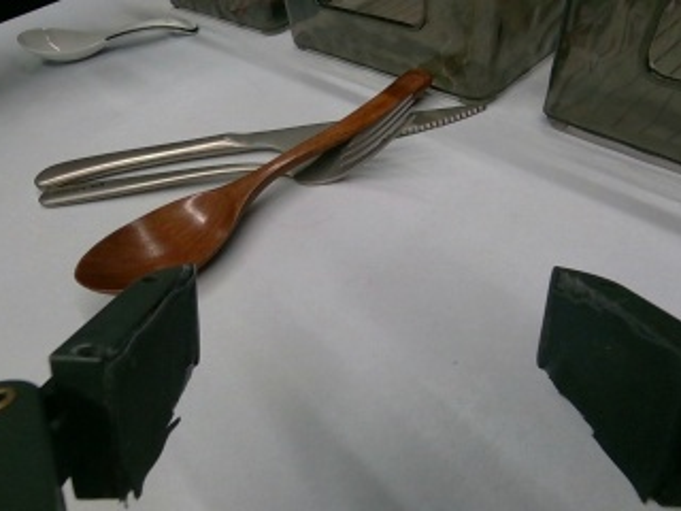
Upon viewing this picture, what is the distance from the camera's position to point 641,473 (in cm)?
7.1

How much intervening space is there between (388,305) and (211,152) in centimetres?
12.8

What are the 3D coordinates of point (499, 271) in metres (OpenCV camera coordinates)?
(0.053, 0.005, 0.158)

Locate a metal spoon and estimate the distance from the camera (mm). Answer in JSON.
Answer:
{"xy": [86, 39], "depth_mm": 353}

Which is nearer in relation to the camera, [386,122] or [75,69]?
[386,122]

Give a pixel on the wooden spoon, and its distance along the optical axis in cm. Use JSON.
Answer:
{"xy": [190, 222], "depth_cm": 18.4}

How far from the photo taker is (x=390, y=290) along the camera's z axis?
6.27 inches

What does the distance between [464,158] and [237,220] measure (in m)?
0.100

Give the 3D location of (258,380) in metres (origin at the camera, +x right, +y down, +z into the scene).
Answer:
(-0.026, 0.039, 0.144)

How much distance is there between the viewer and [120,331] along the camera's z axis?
66 mm

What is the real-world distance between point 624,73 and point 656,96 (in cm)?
1.4

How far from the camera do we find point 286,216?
19.4 centimetres

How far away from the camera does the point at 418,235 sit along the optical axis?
0.572 ft

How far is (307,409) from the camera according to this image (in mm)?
135

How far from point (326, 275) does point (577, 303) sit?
0.096 metres

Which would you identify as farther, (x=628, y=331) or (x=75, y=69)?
(x=75, y=69)

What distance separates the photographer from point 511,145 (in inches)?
7.90

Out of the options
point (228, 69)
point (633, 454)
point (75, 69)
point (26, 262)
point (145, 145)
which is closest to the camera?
point (633, 454)

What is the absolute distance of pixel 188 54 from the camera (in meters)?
0.327
